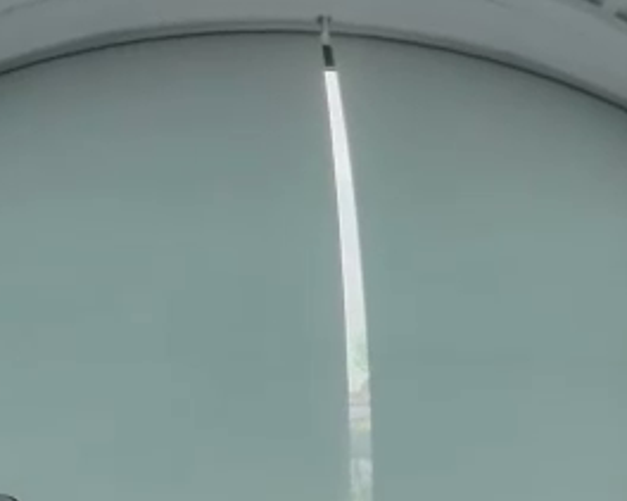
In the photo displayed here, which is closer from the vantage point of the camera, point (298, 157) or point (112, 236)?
point (112, 236)

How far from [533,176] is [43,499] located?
6.227 ft

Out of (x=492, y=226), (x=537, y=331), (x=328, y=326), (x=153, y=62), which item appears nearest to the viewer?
(x=328, y=326)

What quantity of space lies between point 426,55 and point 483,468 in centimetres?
154.7

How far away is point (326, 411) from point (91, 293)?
2.365 feet

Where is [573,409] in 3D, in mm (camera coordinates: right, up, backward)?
(847, -443, -945)

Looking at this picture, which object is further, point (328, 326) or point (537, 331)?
point (537, 331)

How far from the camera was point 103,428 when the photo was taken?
0.73 m

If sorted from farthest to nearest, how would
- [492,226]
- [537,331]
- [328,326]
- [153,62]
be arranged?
[153,62] > [492,226] > [537,331] > [328,326]

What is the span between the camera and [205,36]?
139.4 cm

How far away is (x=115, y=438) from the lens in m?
0.72

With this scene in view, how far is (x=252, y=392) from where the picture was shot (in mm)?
825

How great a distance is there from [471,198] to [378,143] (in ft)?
1.14

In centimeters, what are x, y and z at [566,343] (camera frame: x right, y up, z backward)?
(83.2, -24.9, -103.5)

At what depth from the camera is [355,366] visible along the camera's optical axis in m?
0.90

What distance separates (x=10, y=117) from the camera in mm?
1150

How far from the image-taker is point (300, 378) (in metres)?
0.86

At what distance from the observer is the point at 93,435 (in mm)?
716

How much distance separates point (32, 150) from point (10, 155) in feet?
0.31

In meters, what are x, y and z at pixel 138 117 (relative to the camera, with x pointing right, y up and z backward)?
(-0.574, 0.481, -1.171)

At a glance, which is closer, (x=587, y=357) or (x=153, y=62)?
(x=587, y=357)

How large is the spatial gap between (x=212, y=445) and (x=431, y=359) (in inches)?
24.58

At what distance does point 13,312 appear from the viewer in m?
0.83
